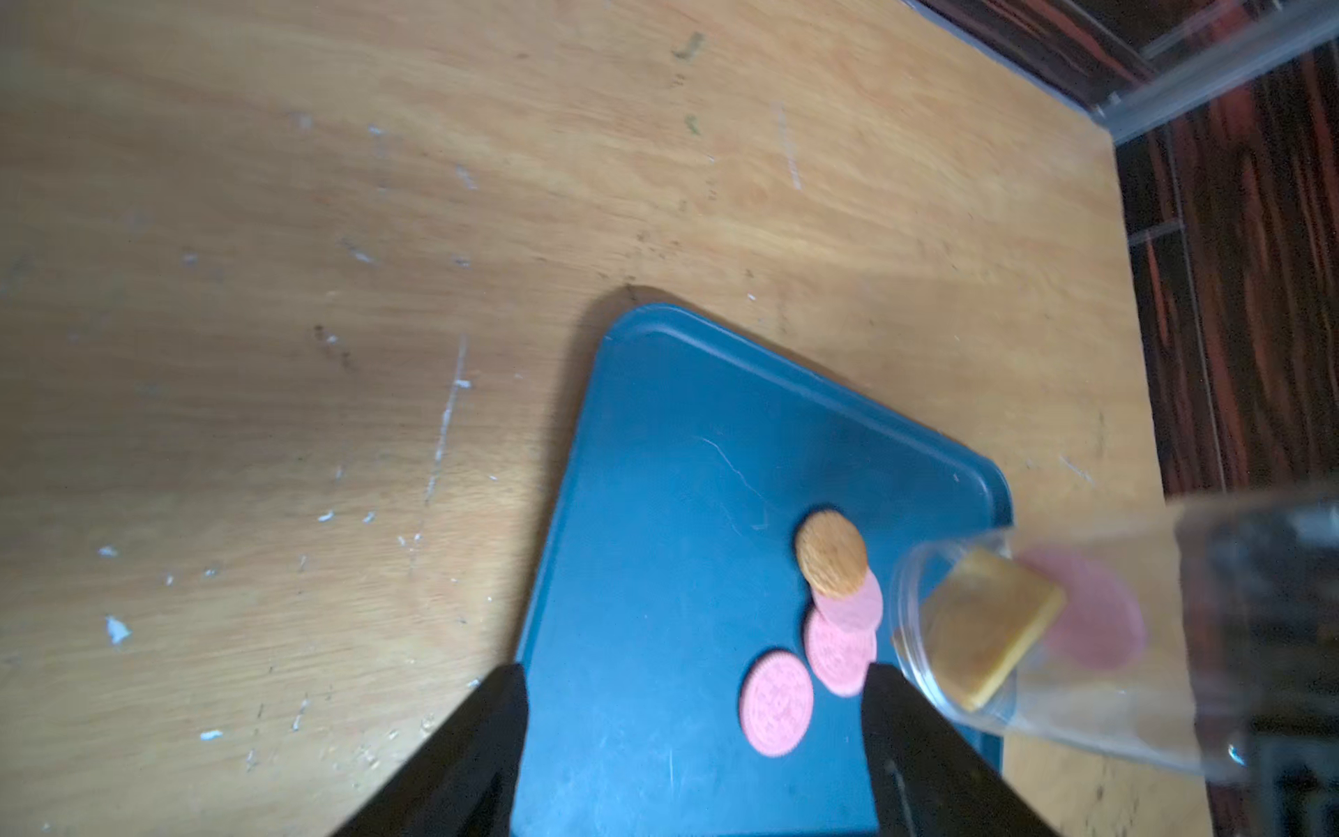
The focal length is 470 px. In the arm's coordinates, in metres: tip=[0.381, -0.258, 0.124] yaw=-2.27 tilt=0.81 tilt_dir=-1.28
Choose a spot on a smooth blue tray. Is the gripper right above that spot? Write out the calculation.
Smooth blue tray: pixel (653, 508)
Where the gripper would land: (550, 603)
Gap right in the image ≈ 0.044 m
Gap up in the image ≈ 0.035 m
Image right, in the arm's axes = (cos(yaw), sin(yaw)) = (cos(-2.27), sin(-2.27)) = (-0.644, -0.765)
Image up, in the arm's axes = (-sin(yaw), cos(yaw)) = (0.765, -0.644)
Move = gap right * image right + gap up * image up = 0.044 * (-0.644, -0.765) + 0.035 * (0.765, -0.644) = (-0.002, -0.056) m
Goal = tip + move = (0.381, -0.258) + (-0.002, -0.056) = (0.379, -0.314) m
Length of the move = sqrt((-0.002)^2 + (-0.056)^2) = 0.056 m
Lined up (within 0.02 m)? 0.056 >= 0.02, so no
